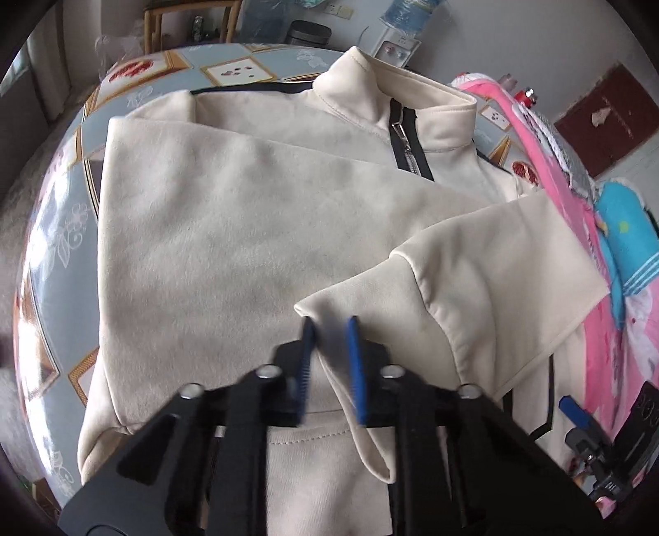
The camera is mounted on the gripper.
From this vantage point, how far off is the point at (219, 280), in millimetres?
119 mm
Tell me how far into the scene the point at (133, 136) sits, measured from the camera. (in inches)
5 in
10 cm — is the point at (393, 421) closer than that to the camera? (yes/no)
Yes
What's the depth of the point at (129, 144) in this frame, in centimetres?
12 cm
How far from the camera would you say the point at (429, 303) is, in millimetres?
138 mm
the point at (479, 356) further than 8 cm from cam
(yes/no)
Yes
